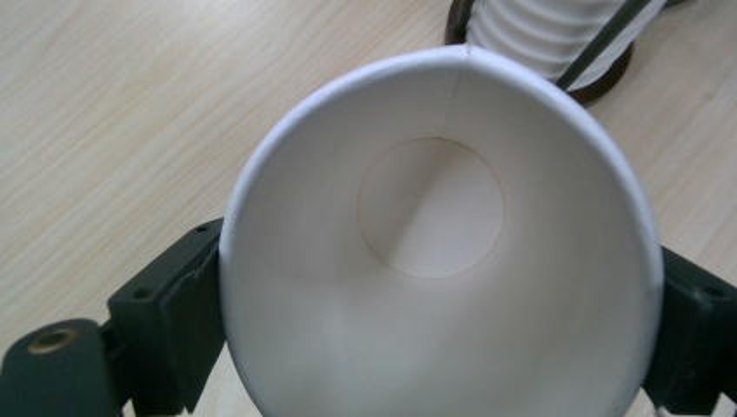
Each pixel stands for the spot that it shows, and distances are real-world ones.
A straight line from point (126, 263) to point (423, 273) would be 172 mm long.
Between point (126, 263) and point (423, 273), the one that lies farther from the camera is point (126, 263).
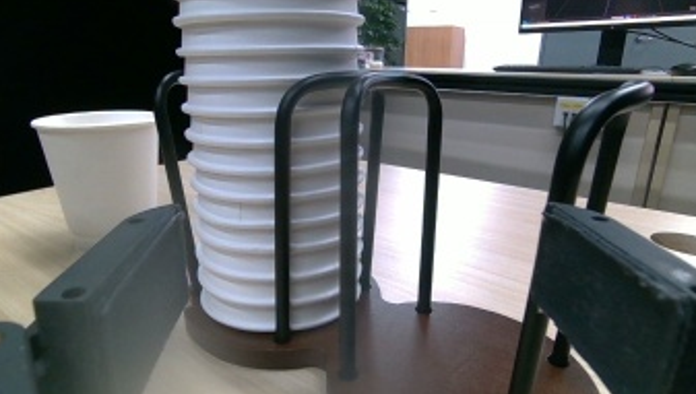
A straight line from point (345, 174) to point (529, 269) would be 203 mm long.
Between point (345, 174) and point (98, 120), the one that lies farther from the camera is point (98, 120).
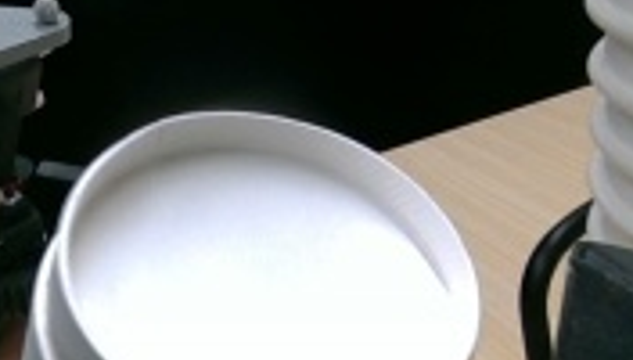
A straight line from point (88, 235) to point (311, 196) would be 36 mm long.
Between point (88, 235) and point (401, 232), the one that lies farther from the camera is point (401, 232).
